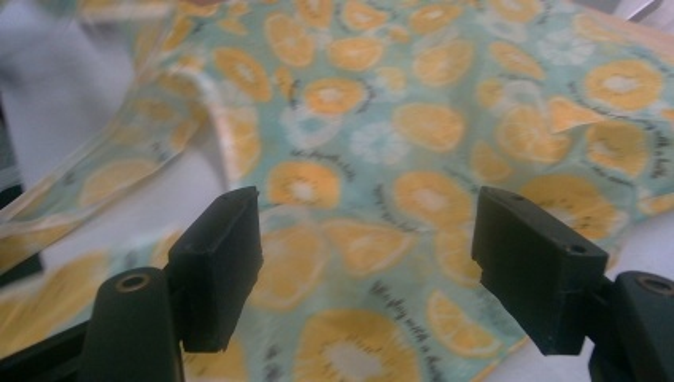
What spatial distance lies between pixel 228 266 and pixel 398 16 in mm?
329

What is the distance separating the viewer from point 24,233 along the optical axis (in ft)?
0.647

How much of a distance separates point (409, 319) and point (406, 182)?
0.087 meters

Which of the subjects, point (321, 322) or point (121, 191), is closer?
point (321, 322)

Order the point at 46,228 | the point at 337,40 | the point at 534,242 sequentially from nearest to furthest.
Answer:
the point at 534,242, the point at 46,228, the point at 337,40

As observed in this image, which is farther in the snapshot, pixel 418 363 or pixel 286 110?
pixel 286 110

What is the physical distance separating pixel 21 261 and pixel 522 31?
1.290ft

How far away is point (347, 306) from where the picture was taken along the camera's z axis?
0.154 metres

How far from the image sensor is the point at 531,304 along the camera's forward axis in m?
0.077

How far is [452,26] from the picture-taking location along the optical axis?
297mm

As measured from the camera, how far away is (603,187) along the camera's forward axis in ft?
0.582

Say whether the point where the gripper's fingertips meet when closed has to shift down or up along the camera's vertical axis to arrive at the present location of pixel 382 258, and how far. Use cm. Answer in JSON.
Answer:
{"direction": "down", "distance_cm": 2.5}

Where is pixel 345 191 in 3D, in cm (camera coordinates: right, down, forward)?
(0.6, 0.1, 20.9)

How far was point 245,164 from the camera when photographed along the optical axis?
20.7cm

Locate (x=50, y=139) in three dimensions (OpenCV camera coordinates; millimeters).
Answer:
(-215, -38, 257)

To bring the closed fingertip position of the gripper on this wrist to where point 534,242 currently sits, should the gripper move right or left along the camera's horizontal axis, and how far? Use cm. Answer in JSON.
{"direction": "right", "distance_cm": 3.5}

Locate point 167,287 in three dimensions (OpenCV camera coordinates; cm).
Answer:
(-3.2, 1.8, 6.5)

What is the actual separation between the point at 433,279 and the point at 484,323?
0.097ft

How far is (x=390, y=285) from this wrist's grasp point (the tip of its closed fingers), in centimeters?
5.9

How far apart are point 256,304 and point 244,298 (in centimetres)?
7.3

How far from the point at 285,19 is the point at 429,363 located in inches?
10.61

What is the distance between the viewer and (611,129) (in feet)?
0.642

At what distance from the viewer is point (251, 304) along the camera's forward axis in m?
0.157

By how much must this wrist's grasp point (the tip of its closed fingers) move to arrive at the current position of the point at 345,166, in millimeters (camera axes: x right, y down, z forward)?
(-3, -22, 112)

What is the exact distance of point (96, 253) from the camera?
190 millimetres

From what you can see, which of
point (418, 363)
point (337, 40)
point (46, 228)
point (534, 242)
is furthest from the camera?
point (337, 40)
